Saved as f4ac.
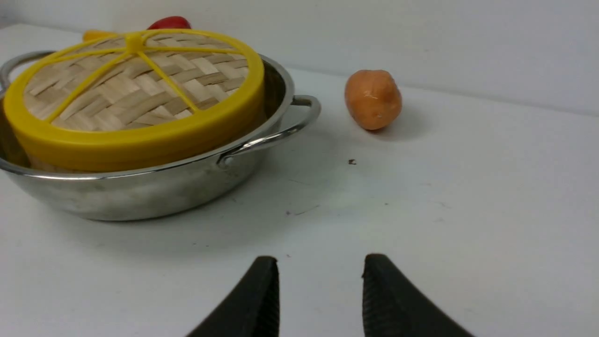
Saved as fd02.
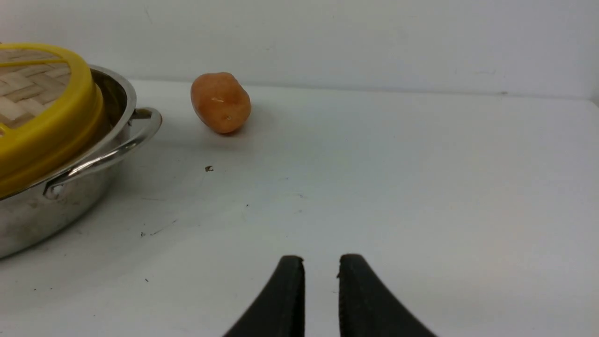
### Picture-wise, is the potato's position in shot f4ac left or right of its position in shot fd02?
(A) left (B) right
(B)

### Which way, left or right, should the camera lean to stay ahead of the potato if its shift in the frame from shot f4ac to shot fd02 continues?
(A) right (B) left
(B)

